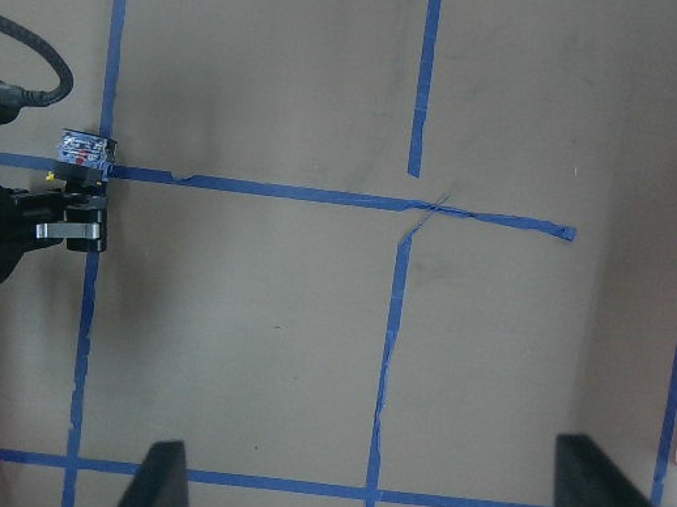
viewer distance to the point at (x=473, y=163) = 19.0 inches
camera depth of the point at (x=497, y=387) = 19.8 inches
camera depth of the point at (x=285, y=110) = 18.5 inches
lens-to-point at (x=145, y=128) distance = 18.3 inches
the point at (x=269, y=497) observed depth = 19.8 inches
